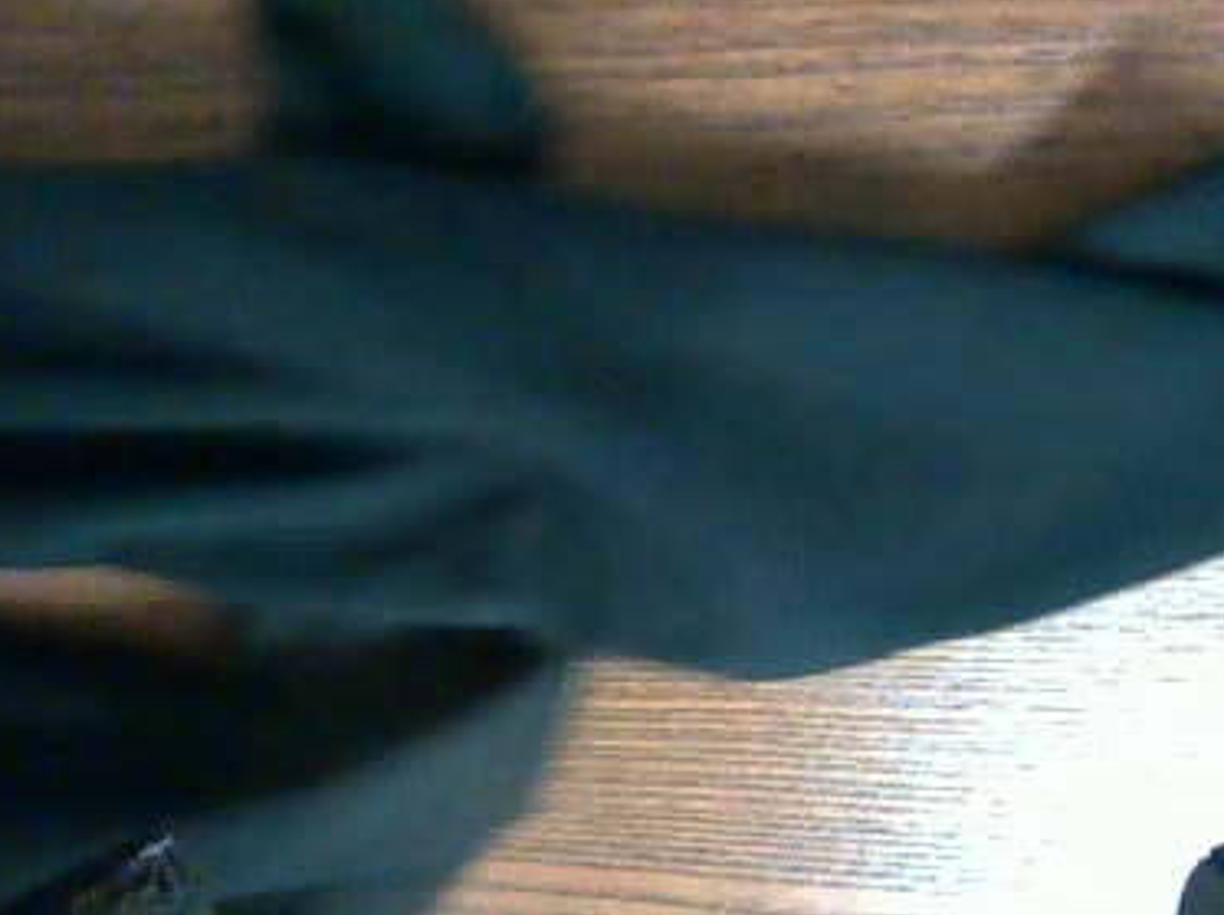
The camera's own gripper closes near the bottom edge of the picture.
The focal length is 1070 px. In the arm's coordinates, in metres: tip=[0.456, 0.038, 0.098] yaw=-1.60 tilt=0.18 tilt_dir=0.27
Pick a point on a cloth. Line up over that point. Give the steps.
Cloth: at (520, 427)
Spot straight below the gripper: (722, 557)
Gap right in the image ~ -0.036 m
Gap up in the image ~ 0.024 m
Image right, in the arm's axes = (cos(yaw), sin(yaw)) = (cos(-1.60), sin(-1.60)) = (-0.029, -1.000)
Image up, in the arm's axes = (-sin(yaw), cos(yaw)) = (1.000, -0.029)
Move = gap right * image right + gap up * image up = -0.036 * (-0.029, -1.000) + 0.024 * (1.000, -0.029) = (0.025, 0.035) m
Target = tip + move = (0.456, 0.038) + (0.025, 0.035) = (0.481, 0.073) m
Length of the move = sqrt(0.025**2 + 0.035**2) = 0.043 m
Already lined up (within 0.02 m)? 0.043 >= 0.02, so no
